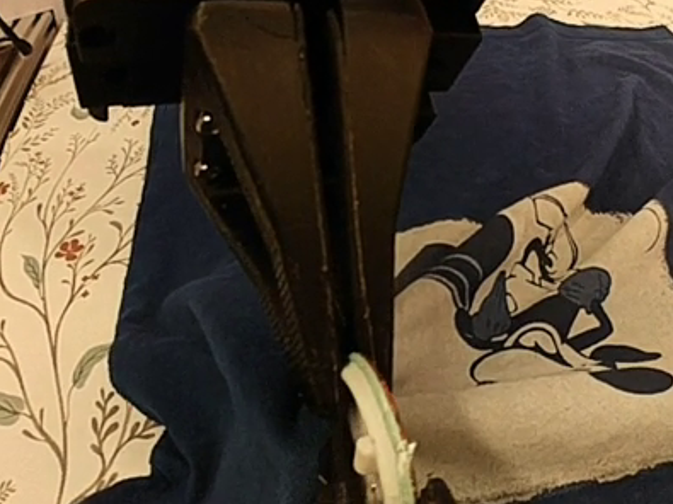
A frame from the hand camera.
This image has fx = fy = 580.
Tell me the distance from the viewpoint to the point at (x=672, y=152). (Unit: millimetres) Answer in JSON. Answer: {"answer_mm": 303}
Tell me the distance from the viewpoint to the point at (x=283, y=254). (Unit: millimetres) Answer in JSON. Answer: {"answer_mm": 102}
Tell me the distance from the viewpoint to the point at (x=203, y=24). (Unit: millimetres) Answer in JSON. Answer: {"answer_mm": 97}
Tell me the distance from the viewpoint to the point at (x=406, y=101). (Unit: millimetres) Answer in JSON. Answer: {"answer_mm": 108}
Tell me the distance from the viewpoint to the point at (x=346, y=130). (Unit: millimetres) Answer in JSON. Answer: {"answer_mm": 105}
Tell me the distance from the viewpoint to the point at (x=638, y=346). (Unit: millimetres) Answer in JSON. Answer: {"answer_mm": 207}
